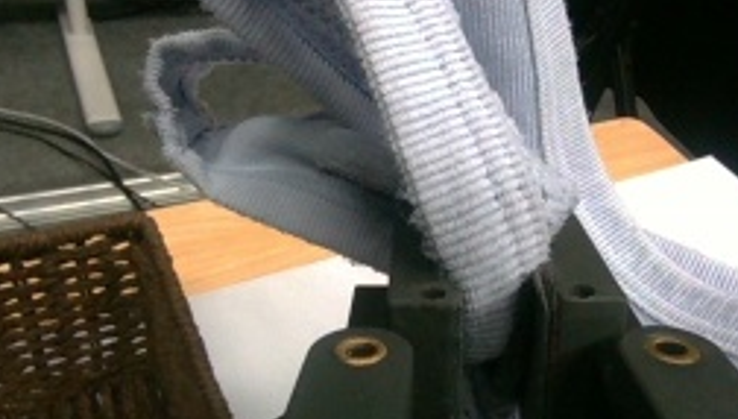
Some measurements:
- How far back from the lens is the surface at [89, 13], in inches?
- 66.4in
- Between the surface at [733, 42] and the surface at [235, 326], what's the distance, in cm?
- 123.7cm
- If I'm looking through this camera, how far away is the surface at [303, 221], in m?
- 0.129m
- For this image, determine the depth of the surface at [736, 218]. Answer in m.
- 0.561m
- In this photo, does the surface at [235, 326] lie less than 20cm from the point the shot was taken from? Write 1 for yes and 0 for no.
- 0
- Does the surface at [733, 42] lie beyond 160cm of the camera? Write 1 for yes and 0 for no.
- 0
